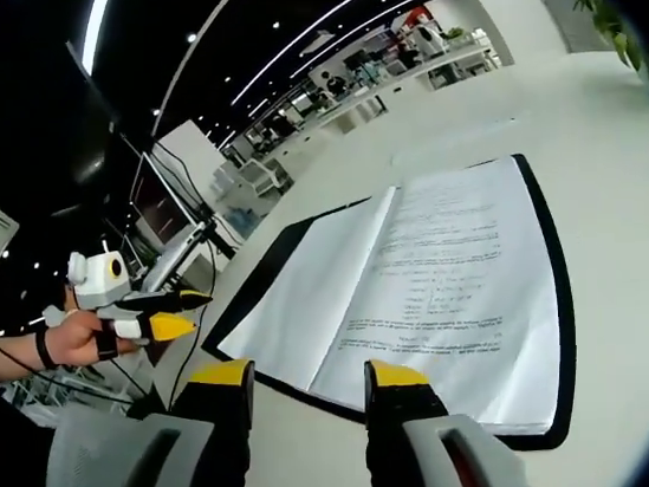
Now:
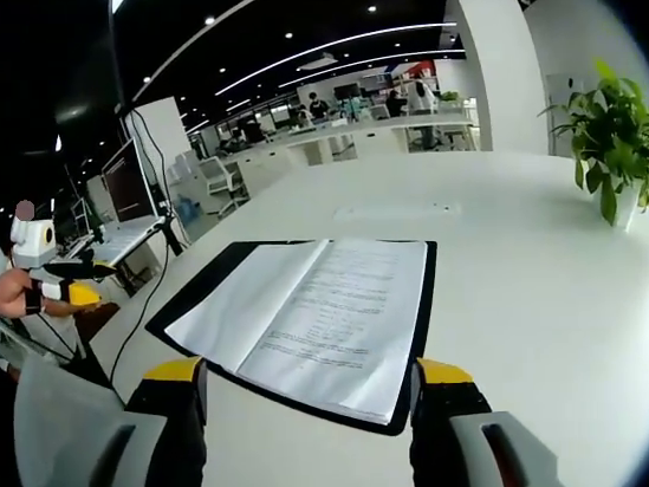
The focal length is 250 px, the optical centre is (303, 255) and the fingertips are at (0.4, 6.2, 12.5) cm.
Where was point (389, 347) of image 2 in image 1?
[531, 304]
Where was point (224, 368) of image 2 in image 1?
[292, 385]
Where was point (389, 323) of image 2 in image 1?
[517, 267]
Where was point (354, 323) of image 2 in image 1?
[466, 280]
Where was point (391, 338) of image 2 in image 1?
[529, 289]
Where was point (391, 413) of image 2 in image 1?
[553, 414]
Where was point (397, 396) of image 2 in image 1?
[558, 383]
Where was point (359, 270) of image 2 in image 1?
[449, 207]
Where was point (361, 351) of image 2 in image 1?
[491, 322]
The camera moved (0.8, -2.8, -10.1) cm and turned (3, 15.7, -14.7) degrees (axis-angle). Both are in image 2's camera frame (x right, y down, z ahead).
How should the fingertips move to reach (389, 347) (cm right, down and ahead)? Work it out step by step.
In image 1: (531, 304)
Lens distortion: too large to triangulate
Depth by eye ≈ 24.0 cm
Right of the camera ≈ 9.0 cm
Down from the camera ≈ 9.6 cm
Offset = (right, down, depth) - fingertips = (9.0, 9.6, 24.0) - (0.4, 6.2, 12.5) = (8.6, 3.4, 11.5) cm
Between the fingers? no
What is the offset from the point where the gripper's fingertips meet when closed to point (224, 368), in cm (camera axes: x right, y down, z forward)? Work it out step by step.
In image 1: (292, 385)
Lens distortion: too large to triangulate
Depth by eye ≈ 28.5 cm
Right of the camera ≈ -10.2 cm
Down from the camera ≈ 14.4 cm
Offset = (right, down, depth) - fingertips = (-10.2, 14.4, 28.5) - (0.4, 6.2, 12.5) = (-10.6, 8.2, 16.0) cm
Between the fingers? no
